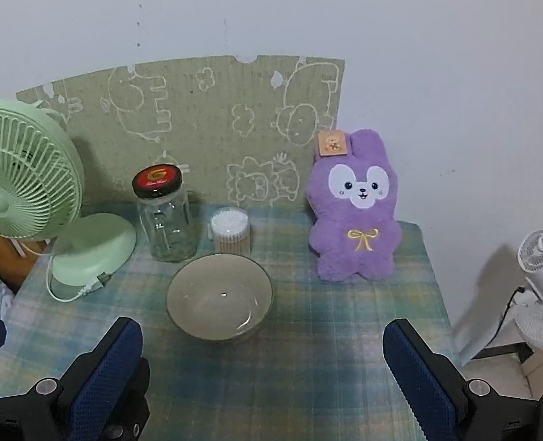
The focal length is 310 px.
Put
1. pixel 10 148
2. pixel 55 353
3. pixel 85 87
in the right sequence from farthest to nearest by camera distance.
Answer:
pixel 85 87 > pixel 55 353 > pixel 10 148

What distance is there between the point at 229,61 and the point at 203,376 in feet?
1.387

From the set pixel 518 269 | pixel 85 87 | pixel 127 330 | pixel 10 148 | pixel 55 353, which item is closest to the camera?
pixel 127 330

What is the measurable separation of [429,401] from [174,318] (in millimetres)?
296

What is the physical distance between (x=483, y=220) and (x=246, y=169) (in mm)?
501

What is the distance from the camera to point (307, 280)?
44.7 cm

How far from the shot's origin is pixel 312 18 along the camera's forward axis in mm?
358

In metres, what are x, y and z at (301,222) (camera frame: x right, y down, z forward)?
(0.051, 0.003, 0.532)

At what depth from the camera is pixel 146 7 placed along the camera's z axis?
34.5 cm

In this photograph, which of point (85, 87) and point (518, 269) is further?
point (518, 269)

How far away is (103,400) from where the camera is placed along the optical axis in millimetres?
71

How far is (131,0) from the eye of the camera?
334mm

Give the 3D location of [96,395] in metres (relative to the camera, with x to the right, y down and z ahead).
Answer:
(-0.050, 0.050, 0.068)

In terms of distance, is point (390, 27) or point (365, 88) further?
point (365, 88)

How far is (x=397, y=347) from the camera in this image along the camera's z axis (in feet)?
0.315

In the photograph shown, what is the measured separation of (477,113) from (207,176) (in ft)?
1.583

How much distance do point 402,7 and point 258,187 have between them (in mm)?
381

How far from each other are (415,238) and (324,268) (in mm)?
204

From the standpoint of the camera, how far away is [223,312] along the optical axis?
377 mm

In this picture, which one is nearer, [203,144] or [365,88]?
[365,88]

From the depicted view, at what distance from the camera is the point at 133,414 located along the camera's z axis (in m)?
0.083

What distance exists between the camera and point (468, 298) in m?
0.716

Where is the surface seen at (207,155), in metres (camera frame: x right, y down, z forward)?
(-0.106, -0.110, 0.506)
